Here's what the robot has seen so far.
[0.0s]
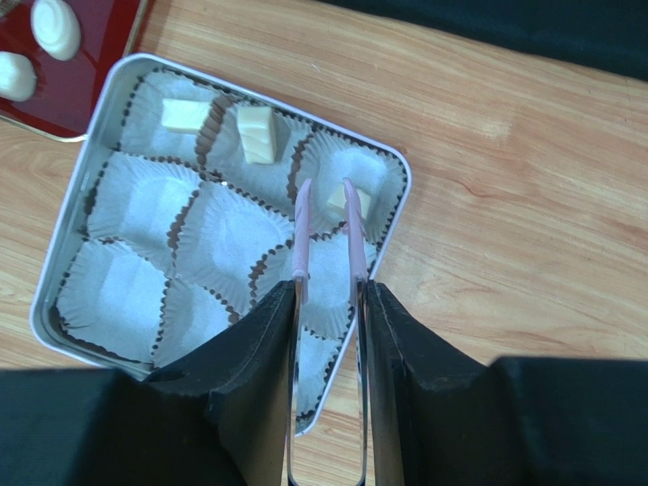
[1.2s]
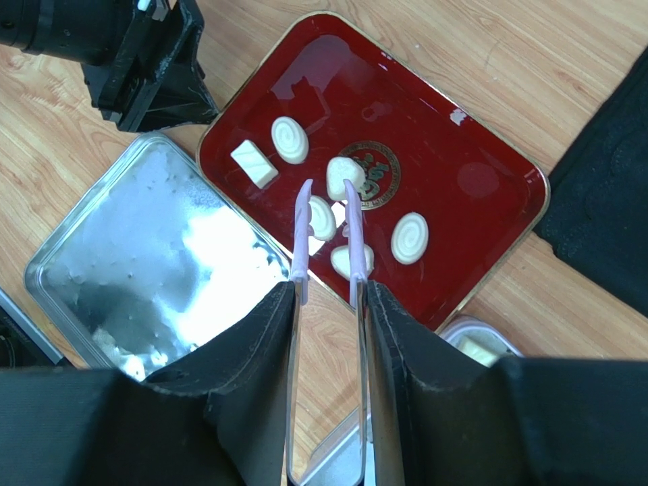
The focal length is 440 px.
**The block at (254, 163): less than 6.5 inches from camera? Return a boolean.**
False

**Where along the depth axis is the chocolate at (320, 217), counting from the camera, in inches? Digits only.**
13.3

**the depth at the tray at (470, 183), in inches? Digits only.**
13.0

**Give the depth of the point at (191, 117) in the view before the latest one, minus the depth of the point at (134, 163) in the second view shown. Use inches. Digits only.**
-4.0

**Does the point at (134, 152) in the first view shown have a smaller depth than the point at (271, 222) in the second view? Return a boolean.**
True

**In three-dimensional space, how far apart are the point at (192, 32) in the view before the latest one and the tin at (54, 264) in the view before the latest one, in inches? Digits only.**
6.9

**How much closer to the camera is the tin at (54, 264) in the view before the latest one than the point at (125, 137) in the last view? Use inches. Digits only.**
5.1

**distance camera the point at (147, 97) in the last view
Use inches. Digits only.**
10.9

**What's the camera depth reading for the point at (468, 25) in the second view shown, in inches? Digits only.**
13.3

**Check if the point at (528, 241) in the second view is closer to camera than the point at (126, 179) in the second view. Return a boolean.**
True

